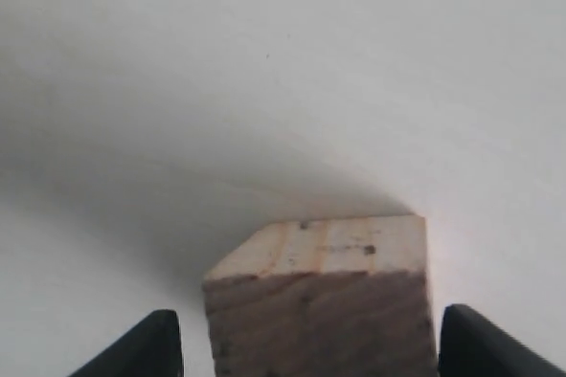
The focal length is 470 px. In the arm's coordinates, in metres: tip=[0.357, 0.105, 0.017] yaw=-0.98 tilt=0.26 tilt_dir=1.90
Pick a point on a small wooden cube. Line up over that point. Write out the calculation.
Small wooden cube: at (318, 305)
Going straight down, the gripper lands at: (310, 343)
Error right in the picture ≈ 0.005 m
Error up in the picture ≈ 0.018 m
Picture right, in the arm's axes = (cos(yaw), sin(yaw)) = (cos(-0.98), sin(-0.98)) = (0.557, -0.830)
Picture up, in the arm's axes = (-sin(yaw), cos(yaw)) = (0.830, 0.557)
Move = error right × picture right + error up × picture up = 0.005 × (0.557, -0.830) + 0.018 × (0.830, 0.557) = (0.018, 0.006) m
New position = tip + move = (0.357, 0.105) + (0.018, 0.006) = (0.375, 0.111) m
Length of the move = √(0.018² + 0.006²) = 0.019 m
Lined up before the move (within 0.02 m)? 0.019 < 0.02, so yes
